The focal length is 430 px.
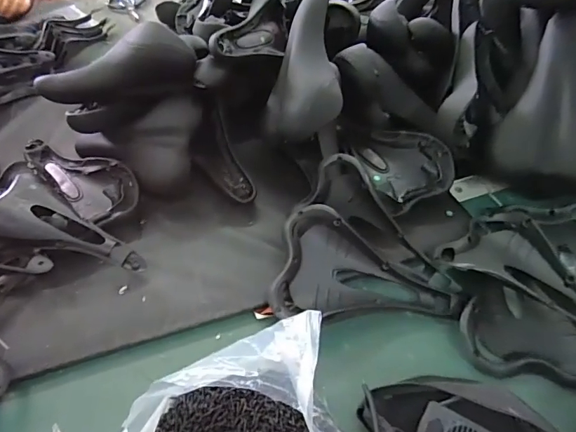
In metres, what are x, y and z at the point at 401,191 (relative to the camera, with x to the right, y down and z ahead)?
(0.163, -0.039, 0.647)

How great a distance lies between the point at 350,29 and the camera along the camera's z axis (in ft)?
2.51

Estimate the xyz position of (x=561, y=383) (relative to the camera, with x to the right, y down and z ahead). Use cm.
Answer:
(30.4, 18.5, 53.7)

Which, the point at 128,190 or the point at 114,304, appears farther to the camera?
the point at 128,190

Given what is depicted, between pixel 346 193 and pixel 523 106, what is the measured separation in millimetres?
296

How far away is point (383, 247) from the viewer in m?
0.60

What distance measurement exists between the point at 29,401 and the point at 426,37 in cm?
78.5

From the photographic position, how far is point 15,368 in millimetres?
495

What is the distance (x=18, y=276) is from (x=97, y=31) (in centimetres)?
71.2

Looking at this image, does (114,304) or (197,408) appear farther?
(114,304)

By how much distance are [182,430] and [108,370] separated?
12.3 cm

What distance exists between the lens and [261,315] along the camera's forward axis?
0.56 metres

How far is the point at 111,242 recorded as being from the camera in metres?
0.56

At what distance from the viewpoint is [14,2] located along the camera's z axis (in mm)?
971

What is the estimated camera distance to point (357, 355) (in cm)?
54.5

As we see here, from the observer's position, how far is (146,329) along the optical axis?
537 mm

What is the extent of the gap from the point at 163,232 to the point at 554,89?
58.7 centimetres

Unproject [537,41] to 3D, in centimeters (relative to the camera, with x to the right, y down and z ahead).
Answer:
(38.2, -27.2, 68.6)

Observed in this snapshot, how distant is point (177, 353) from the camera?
535mm

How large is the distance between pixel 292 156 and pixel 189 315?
0.999 feet

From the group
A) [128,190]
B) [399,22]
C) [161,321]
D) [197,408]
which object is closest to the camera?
[197,408]

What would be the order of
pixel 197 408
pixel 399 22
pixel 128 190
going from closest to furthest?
pixel 197 408 < pixel 128 190 < pixel 399 22

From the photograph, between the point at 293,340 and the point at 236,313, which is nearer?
the point at 293,340
